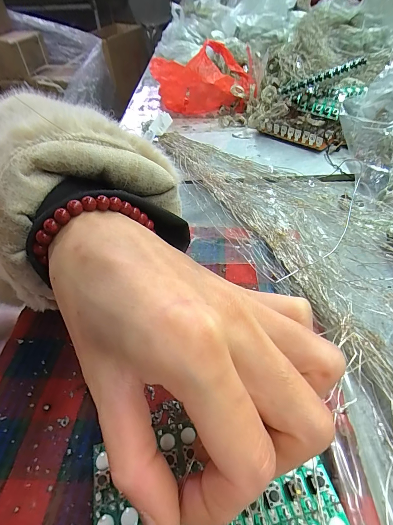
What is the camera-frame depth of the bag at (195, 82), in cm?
44.5
